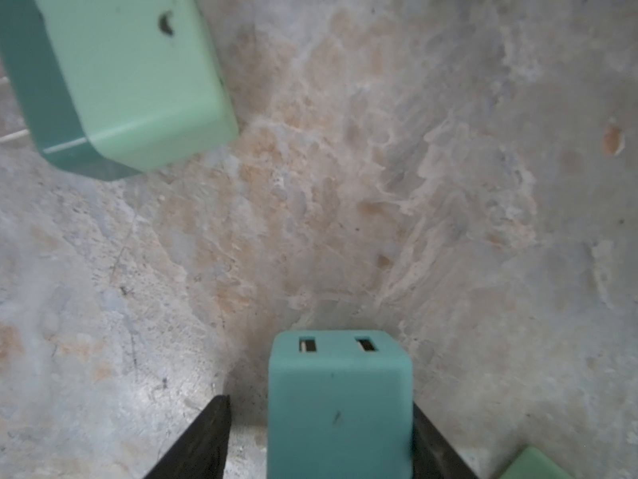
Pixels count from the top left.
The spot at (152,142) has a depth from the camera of 65mm.
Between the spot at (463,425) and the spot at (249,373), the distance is 83mm.
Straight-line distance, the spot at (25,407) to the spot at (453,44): 187mm.
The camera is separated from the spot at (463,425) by 101mm.
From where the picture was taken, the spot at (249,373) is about 93mm away.
